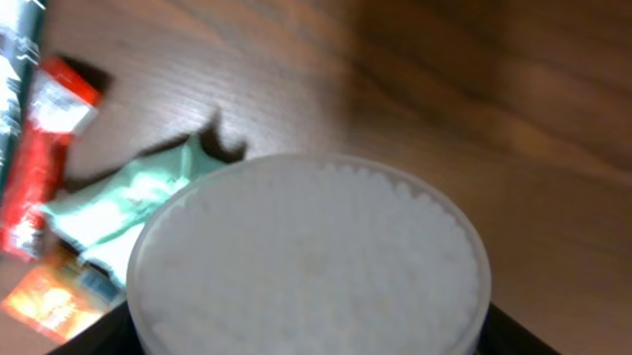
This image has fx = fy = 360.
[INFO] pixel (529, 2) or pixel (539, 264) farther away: Pixel (539, 264).
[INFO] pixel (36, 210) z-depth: 221 mm.
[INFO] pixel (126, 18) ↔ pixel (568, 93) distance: 230 mm.
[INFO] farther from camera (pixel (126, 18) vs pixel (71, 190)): Pixel (71, 190).
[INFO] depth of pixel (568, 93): 190 mm.
